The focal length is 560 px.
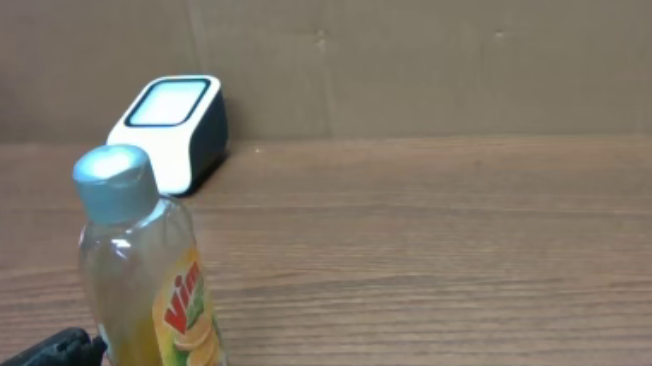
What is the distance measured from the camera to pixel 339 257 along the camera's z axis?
0.44 m

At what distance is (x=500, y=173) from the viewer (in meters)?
0.53

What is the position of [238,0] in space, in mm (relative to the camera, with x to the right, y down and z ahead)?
(-94, -200, 612)

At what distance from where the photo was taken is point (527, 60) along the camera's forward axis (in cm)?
56.0

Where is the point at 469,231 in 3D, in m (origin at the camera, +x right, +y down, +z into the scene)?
(0.119, 0.040, 0.449)

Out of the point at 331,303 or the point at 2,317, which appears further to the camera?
the point at 2,317

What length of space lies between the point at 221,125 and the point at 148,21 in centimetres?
15.6

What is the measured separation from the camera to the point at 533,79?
56.8 centimetres

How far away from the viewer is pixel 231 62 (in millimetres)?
648

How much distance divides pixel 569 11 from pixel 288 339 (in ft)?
1.36

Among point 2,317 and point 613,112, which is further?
point 613,112

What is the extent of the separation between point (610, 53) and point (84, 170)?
503 millimetres

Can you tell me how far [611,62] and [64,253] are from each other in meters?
0.55

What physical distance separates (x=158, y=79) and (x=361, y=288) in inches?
16.17

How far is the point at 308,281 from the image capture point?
1.386 feet

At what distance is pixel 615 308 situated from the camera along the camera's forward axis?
1.140ft

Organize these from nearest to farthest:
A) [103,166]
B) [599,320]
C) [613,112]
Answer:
[103,166]
[599,320]
[613,112]

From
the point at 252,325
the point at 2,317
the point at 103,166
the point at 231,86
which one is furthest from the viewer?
the point at 231,86

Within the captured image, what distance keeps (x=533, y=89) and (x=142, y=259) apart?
1.497 feet

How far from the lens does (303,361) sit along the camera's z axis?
1.153 ft

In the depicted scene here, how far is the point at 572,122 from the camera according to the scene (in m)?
0.58

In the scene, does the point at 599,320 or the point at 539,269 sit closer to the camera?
the point at 599,320

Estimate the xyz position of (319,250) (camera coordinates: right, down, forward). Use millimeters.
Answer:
(-4, 54, 455)
